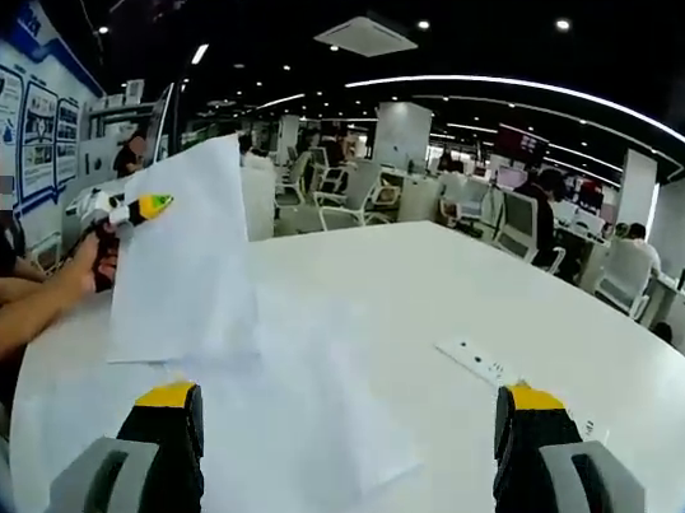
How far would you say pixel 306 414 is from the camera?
0.712ft

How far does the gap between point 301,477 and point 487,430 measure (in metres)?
0.19

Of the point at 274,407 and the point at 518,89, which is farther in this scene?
the point at 518,89

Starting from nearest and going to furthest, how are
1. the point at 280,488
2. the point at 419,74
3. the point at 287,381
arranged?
the point at 280,488
the point at 287,381
the point at 419,74

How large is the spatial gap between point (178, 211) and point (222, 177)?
7.7 centimetres

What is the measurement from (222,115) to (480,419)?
20.991ft

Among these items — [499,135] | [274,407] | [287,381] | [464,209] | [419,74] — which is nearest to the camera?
[274,407]

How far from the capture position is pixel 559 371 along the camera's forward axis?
0.27 m

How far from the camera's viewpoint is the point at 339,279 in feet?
1.59

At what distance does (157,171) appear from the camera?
315 millimetres

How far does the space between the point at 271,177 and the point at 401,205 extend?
2.03m

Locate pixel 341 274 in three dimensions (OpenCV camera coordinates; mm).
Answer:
(-1, 33, 502)

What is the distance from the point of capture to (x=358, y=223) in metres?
1.93

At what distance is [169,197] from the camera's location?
0.31 meters

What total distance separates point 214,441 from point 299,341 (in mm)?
165

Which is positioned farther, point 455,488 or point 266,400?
point 266,400

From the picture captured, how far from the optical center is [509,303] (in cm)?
45.8

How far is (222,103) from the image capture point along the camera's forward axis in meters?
4.81

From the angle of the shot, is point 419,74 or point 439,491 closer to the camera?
point 439,491

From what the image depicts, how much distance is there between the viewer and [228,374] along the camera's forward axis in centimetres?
24.7

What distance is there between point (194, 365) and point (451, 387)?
29.1 centimetres

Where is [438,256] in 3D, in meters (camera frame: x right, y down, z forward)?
(0.245, -0.001, 0.655)

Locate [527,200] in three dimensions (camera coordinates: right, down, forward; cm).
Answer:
(129.1, -41.1, 152.6)
